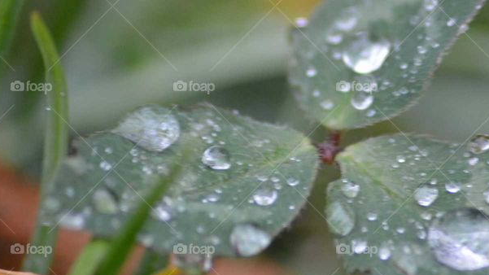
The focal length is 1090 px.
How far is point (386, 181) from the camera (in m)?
0.07
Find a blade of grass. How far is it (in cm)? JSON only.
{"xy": [50, 164], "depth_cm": 6.8}
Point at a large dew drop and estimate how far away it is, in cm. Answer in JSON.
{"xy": [466, 240], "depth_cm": 6.0}
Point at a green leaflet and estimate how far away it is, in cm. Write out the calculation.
Pixel: (206, 189)
Edges: (54, 185), (313, 177)
Span in pixels = √((313 - 54)² + (185 - 177)²) = 259 px
Real span ≈ 1.5 cm
Distance = focal length · real span / span in pixels = 1090 · 1.5 / 259 = 6.3 cm
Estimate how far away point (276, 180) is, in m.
0.06
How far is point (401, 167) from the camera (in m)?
0.07
